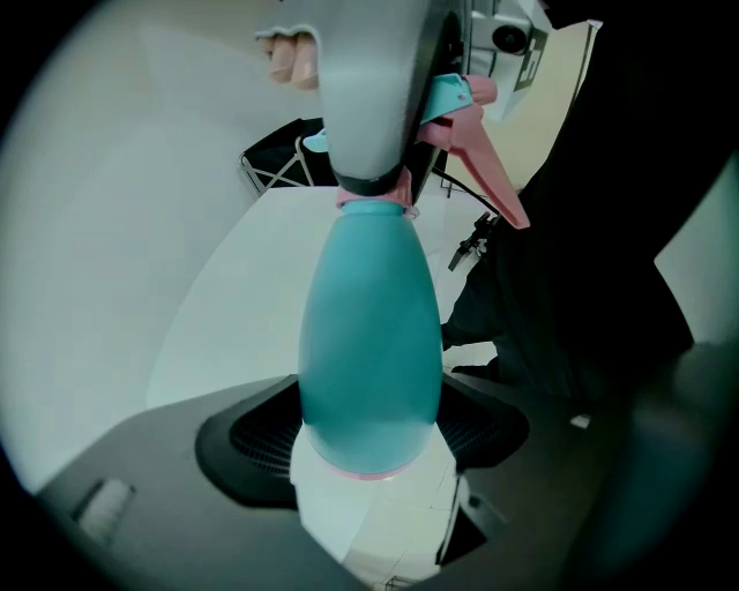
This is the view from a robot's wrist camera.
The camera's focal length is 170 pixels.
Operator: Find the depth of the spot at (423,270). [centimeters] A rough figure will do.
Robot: About 7 cm.
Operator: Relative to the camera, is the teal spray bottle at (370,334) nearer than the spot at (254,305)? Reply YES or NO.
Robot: YES
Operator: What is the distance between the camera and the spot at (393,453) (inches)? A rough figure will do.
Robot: 2 in, roughly.
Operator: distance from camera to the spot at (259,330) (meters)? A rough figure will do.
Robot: Looks like 0.28 m.
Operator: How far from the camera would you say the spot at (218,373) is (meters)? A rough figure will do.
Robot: It's 0.25 m away.
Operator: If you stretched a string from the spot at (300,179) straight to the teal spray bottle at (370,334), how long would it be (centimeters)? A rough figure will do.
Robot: It's about 114 cm.
